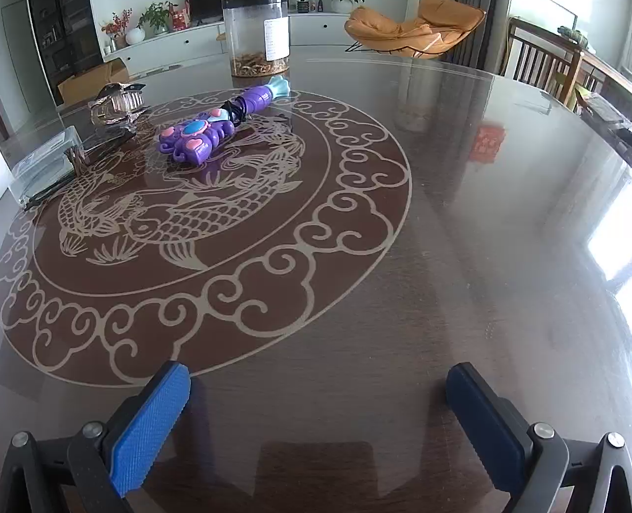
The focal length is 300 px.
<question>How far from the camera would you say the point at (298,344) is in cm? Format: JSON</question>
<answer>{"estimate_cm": 12.3}</answer>
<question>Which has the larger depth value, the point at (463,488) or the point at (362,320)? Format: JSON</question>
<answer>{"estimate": "point at (362,320)"}</answer>
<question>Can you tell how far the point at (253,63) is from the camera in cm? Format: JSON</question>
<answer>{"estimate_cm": 34.4}</answer>
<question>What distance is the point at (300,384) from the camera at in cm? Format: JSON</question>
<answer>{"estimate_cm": 11.2}</answer>
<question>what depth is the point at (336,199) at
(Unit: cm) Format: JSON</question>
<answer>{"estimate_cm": 18.2}</answer>
